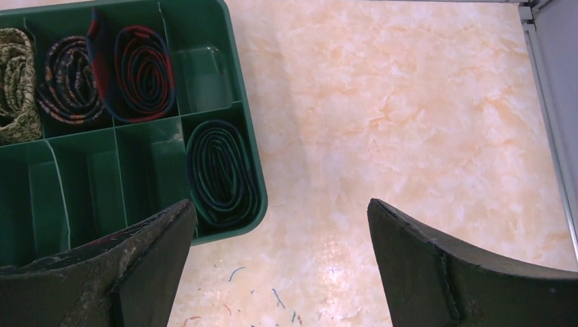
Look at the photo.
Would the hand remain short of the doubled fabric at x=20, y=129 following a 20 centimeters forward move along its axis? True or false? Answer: false
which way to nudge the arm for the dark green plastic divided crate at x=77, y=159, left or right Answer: Left, that's it.
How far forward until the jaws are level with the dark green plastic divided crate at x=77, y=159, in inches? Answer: About 4.8 inches.
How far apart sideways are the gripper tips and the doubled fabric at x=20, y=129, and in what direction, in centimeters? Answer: My estimate is 23.4 centimeters left.
